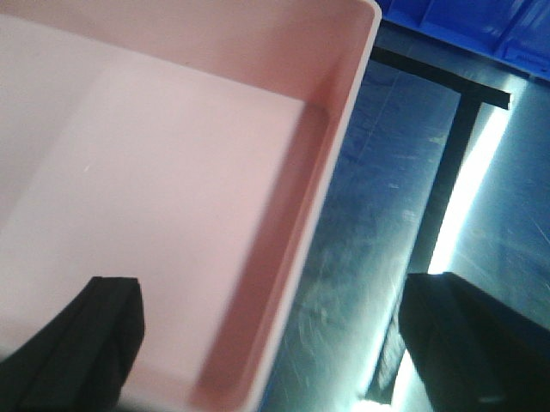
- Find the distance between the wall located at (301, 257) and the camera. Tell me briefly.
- Looks like 0.200 meters.
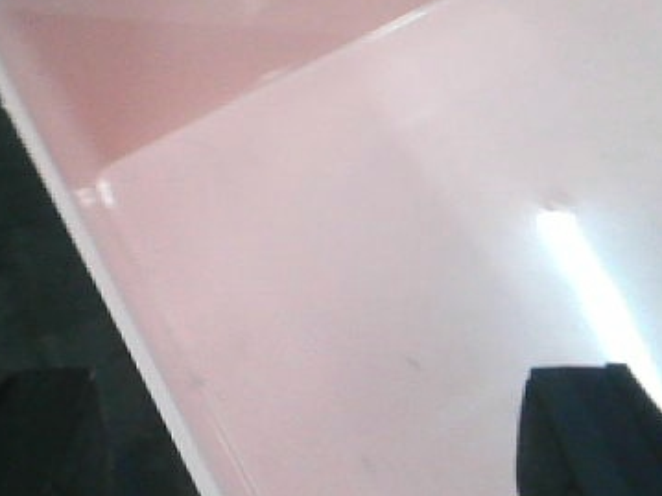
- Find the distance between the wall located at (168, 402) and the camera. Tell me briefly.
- Looks like 0.220 meters.
